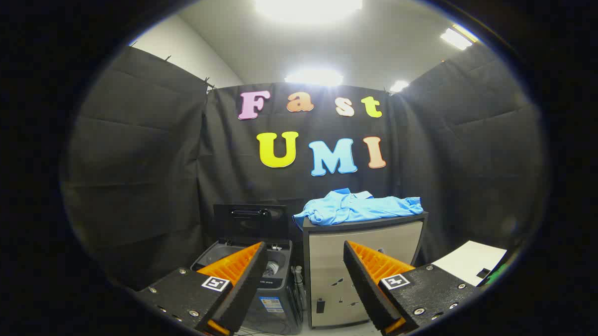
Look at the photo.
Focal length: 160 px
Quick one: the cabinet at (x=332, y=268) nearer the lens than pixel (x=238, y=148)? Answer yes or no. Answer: Yes.
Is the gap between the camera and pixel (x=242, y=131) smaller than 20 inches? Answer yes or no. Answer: No.
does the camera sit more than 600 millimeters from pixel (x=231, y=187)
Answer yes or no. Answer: Yes.
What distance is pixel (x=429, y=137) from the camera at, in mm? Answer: 927 millimeters.
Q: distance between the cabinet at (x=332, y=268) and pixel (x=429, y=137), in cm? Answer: 122.3 centimeters.
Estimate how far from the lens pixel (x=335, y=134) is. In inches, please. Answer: 50.1 inches.
